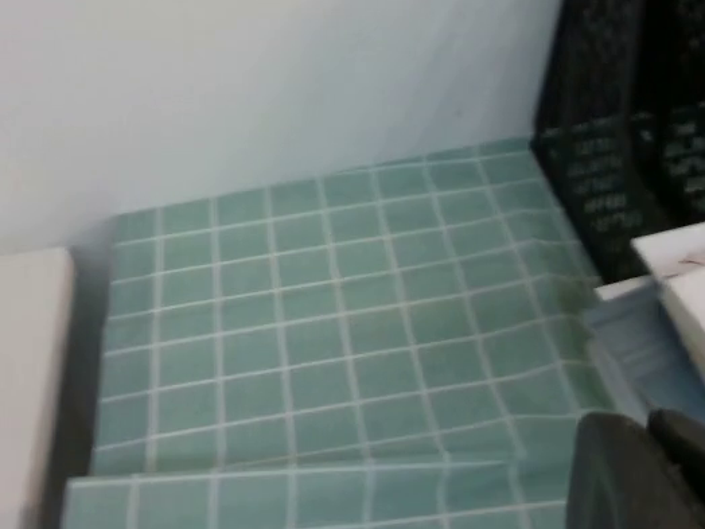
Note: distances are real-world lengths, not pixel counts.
The distance separating point (513,66) and point (394,354) is roughly 27.9 cm.
The additional distance from the camera to point (614,63), beyond point (665,342), is 11.0 cm.
Between point (684,109) and point (669,333), the greater distance from the camera belongs to point (684,109).
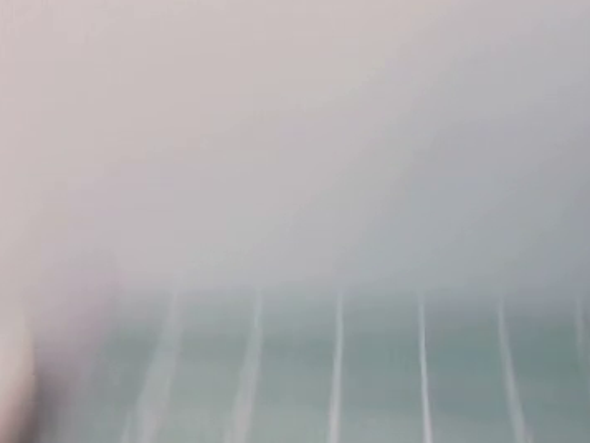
The distance separating point (227,271) and point (574,420) is roughly 23.0 cm.
Between point (508,433) and point (90,197), the greater distance from the camera belongs to point (90,197).
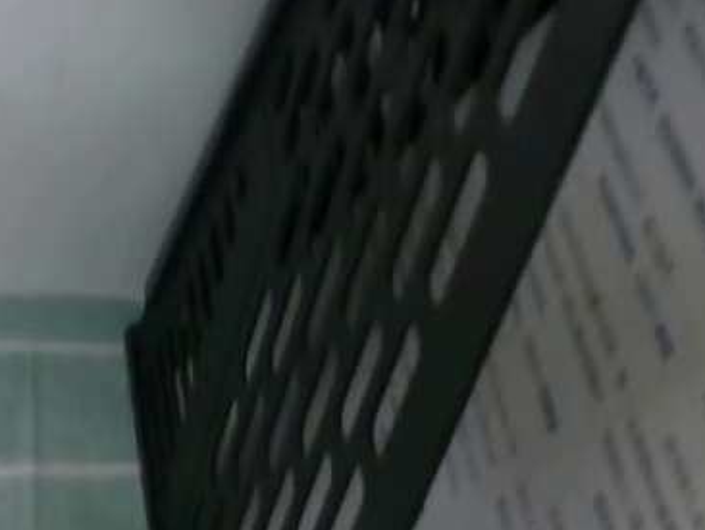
The distance separating point (316,133) and point (27,426) is roughly 16.2 cm.
Between point (91,78) and point (388,241), the greater distance from the camera belongs to point (91,78).
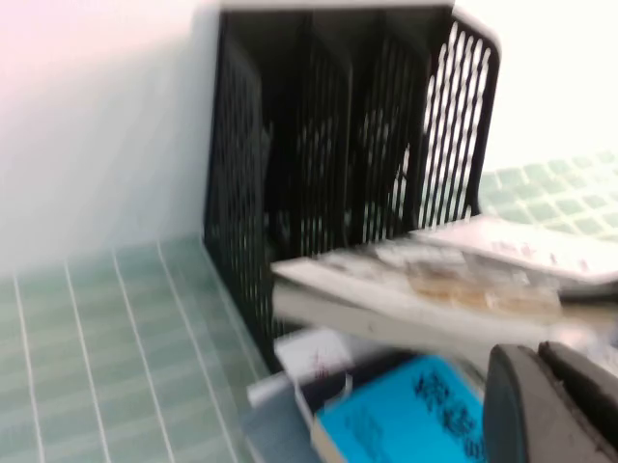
The distance separating point (209,57) and point (420,432) is roughly 36.7 cm.
Between point (420,432) and point (209,57), the greater distance from the camera belongs to point (209,57).
